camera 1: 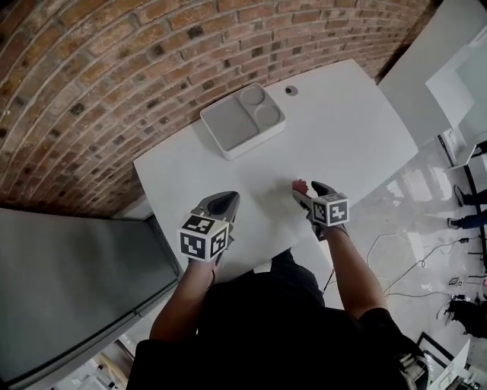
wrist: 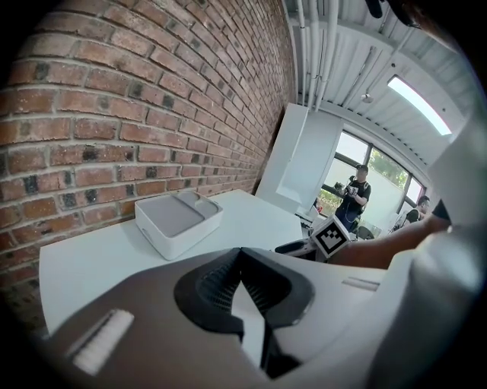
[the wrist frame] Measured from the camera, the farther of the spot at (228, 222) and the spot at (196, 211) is the spot at (228, 222).
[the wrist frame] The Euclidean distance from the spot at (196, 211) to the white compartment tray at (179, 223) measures 8.5 cm.
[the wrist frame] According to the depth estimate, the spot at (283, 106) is 127.9 cm from the camera.
